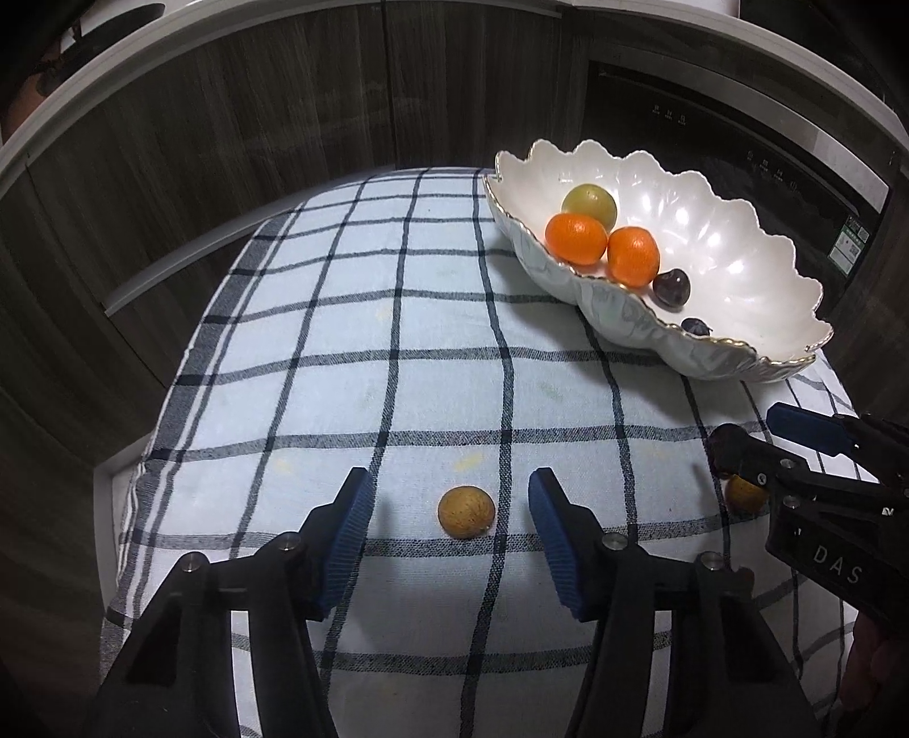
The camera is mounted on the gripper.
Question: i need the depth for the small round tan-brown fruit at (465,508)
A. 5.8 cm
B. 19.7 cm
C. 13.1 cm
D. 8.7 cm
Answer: C. 13.1 cm

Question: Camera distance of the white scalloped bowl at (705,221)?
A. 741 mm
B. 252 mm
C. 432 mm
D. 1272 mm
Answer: B. 252 mm

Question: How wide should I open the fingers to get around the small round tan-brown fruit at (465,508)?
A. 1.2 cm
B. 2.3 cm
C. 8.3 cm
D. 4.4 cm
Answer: B. 2.3 cm

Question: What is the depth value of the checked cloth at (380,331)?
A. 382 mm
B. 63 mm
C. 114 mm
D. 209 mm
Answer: D. 209 mm

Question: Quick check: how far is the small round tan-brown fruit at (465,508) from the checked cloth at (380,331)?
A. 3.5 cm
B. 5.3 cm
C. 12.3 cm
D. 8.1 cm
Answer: C. 12.3 cm

